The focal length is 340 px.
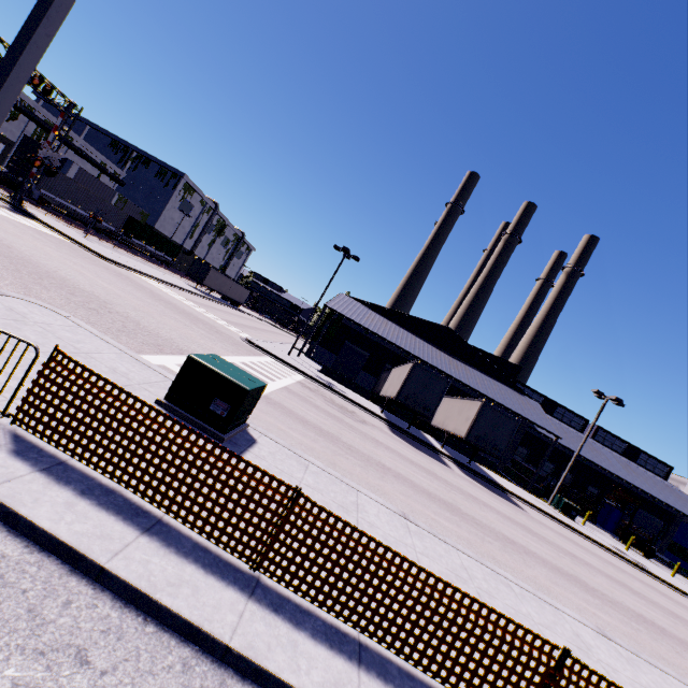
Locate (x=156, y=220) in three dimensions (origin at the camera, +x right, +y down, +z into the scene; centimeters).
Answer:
(-3272, -2147, 6000)

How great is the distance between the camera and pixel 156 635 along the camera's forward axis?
277 centimetres

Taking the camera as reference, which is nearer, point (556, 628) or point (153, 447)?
point (153, 447)

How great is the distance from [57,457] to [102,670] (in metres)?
2.31

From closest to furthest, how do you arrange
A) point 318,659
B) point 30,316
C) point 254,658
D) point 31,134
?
1. point 254,658
2. point 318,659
3. point 30,316
4. point 31,134

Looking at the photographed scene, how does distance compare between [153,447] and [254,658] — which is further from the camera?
[153,447]

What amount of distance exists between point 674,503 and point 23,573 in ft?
173

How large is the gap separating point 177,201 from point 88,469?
70426mm

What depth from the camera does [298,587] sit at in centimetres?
374

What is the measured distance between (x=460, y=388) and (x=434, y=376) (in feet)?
55.5

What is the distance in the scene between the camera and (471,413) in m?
22.4

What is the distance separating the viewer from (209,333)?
62.3 feet

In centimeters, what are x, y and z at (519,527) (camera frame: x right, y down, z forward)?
(762, 794, 1491)

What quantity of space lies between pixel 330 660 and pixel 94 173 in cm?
7355

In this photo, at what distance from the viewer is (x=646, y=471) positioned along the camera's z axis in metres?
42.5

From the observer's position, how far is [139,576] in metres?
3.00

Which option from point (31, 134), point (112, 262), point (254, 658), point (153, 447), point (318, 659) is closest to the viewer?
point (254, 658)

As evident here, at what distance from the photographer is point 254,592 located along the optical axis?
11.5 feet

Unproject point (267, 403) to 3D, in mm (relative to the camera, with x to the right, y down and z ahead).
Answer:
(-2625, 2038, 11750)

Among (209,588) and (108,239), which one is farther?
(108,239)

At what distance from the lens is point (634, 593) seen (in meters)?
14.7

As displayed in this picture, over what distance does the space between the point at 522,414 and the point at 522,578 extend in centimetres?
2474

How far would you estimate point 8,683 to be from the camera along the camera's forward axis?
207 centimetres
